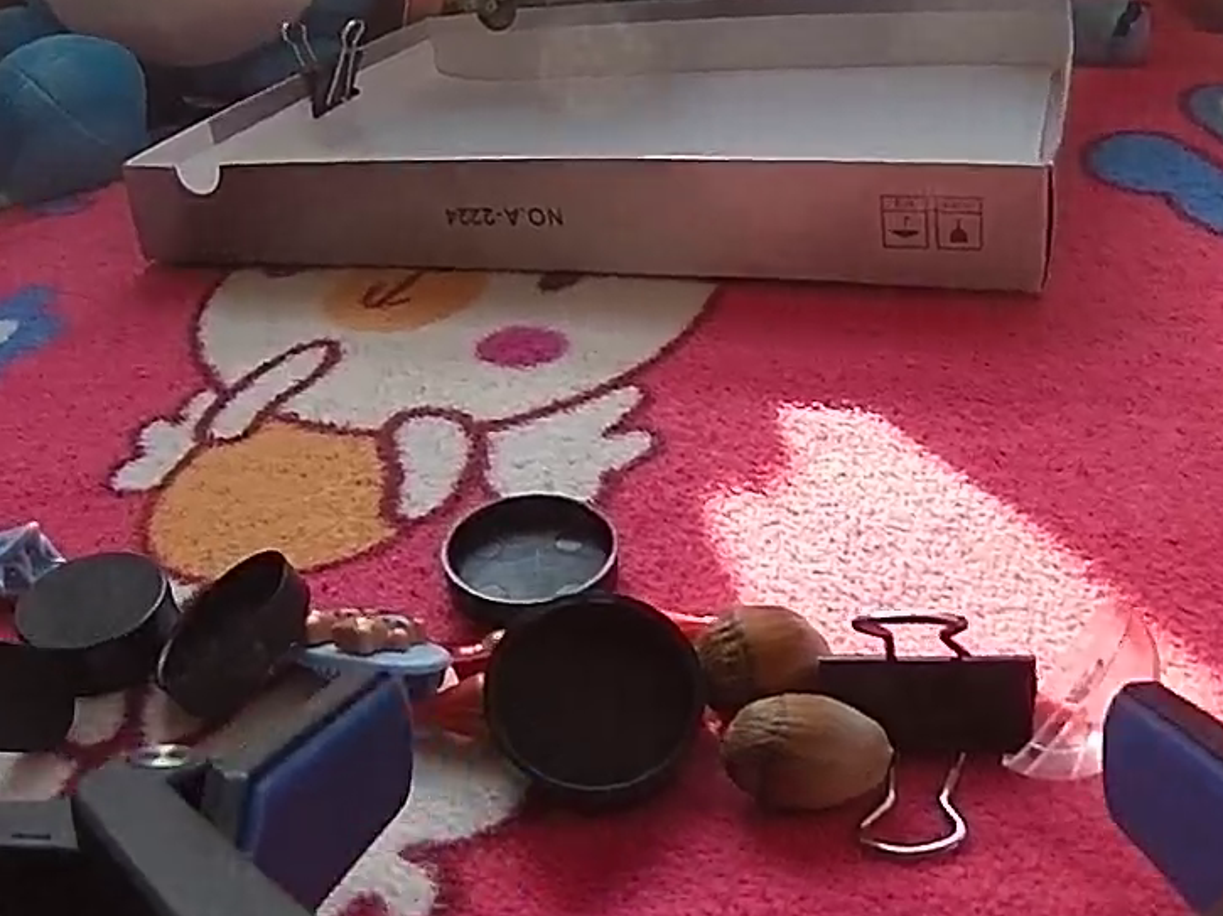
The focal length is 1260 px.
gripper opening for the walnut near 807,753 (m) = 0.018
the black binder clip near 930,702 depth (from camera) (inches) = 7.2
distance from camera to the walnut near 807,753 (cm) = 17.4
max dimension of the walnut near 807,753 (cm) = 2.5
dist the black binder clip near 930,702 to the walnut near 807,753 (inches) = 0.8
